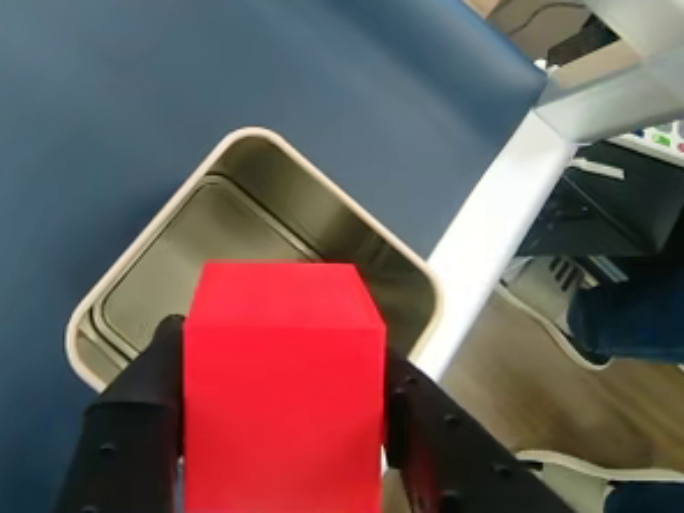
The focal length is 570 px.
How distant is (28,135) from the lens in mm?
179

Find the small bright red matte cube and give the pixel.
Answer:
[285,384]

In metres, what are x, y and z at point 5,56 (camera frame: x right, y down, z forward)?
(-0.116, -0.067, 0.173)

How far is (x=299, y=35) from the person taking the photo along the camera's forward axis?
0.695 ft

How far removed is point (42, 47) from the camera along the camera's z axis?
0.177 metres

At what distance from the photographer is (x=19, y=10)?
173 mm

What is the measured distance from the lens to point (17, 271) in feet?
0.603

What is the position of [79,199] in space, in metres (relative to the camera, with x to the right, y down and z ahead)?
(-0.092, -0.019, 0.188)

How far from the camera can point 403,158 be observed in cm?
23.2

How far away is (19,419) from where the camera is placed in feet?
0.622

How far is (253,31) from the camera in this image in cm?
20.5
